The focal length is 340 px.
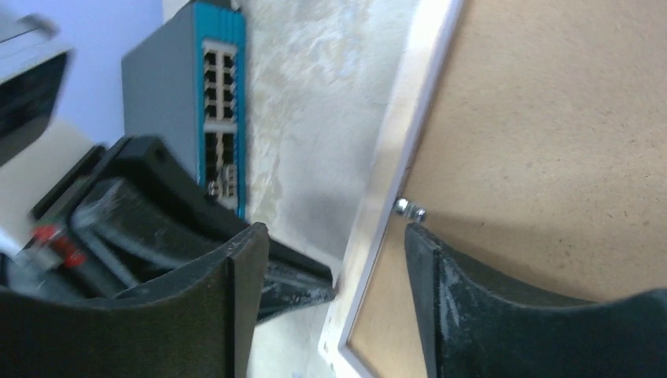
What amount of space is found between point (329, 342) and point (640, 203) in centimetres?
16.4

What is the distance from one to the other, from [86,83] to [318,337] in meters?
0.47

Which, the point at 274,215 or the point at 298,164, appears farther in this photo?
the point at 274,215

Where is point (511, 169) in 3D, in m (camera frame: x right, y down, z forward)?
(0.064, -0.009, 0.127)

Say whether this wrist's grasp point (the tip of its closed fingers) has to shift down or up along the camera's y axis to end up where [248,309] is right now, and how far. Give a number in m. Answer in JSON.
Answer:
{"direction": "down", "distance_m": 0.026}

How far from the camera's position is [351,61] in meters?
0.20

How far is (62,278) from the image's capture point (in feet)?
0.41

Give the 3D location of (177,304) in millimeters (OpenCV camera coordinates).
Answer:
(-34, 23, 70)

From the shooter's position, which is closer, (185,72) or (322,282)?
(322,282)

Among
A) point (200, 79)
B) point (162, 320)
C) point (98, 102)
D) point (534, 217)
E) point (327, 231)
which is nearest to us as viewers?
point (162, 320)

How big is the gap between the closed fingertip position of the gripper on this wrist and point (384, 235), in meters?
0.04

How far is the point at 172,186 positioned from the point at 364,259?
3.88 inches

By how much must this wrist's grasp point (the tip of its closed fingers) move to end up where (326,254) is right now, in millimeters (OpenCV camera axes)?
(-8, 25, 80)

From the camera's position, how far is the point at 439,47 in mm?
139

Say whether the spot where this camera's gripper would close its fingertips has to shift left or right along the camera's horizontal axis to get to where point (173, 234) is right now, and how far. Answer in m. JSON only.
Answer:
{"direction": "left", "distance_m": 0.068}

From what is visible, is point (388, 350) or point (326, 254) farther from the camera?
point (326, 254)

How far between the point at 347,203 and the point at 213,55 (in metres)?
0.17

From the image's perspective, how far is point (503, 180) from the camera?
129 mm

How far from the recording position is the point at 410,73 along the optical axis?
0.481ft

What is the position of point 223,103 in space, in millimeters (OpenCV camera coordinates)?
(-98, -77, 288)

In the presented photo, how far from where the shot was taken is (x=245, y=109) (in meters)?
0.30

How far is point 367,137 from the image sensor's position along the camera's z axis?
19.4cm

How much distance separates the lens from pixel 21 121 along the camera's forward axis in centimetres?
11.6

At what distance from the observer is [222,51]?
28.1cm

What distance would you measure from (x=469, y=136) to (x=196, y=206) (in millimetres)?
127

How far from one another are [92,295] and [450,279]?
140mm

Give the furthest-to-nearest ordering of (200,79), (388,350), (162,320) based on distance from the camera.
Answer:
(200,79)
(388,350)
(162,320)
